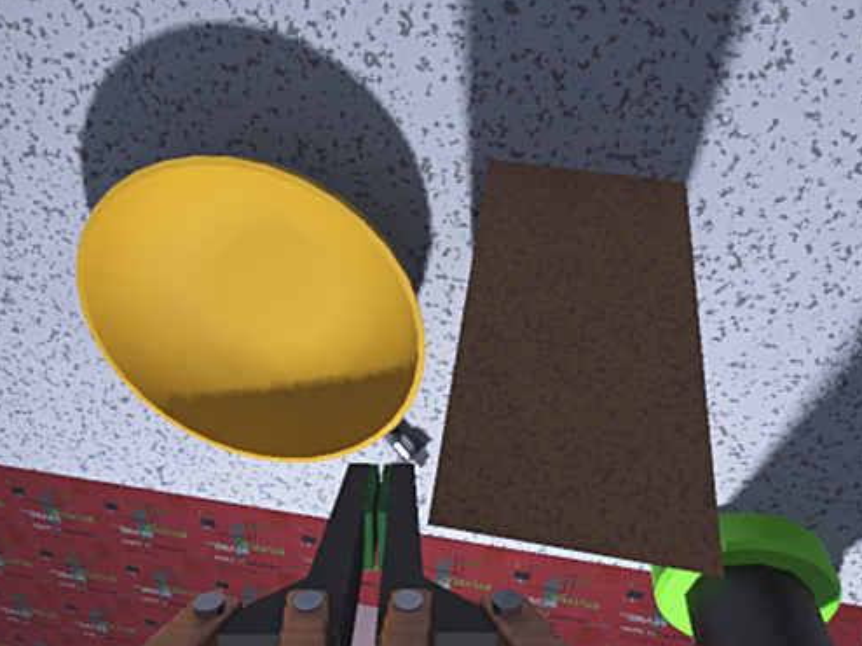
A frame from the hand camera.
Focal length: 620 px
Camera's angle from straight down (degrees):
34
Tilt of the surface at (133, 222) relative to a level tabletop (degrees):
54
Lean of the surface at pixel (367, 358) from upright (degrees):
54
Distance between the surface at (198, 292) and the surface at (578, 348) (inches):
7.3
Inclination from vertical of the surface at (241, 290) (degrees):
90
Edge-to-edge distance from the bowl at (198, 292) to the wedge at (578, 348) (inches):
0.6
